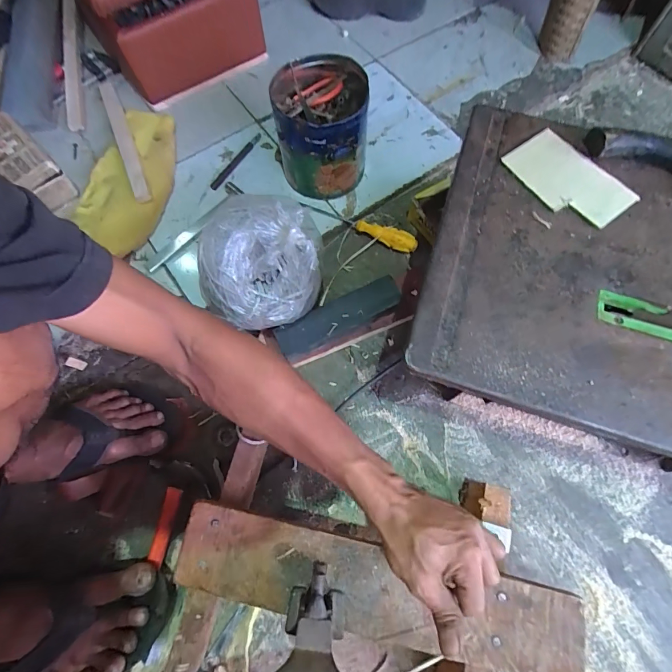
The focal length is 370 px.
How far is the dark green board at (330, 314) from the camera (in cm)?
55.2
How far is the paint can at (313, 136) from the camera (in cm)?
62.6
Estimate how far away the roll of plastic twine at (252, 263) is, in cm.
49.0
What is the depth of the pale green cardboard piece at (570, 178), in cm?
38.7
